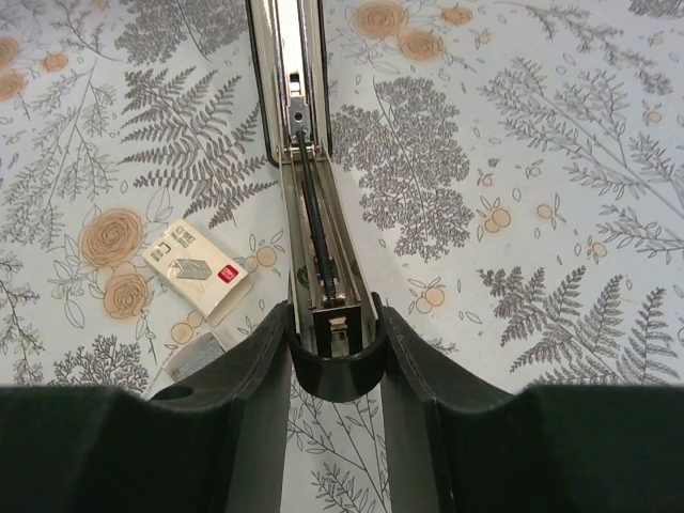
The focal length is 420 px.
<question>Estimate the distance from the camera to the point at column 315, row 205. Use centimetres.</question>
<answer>about 15 cm</answer>
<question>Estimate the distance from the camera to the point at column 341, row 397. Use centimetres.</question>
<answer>about 12 cm</answer>
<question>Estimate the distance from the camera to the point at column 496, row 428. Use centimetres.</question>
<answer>about 3 cm</answer>
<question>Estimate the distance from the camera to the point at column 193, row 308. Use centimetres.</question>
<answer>about 23 cm</answer>
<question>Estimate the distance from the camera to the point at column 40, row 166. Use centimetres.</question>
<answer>about 28 cm</answer>
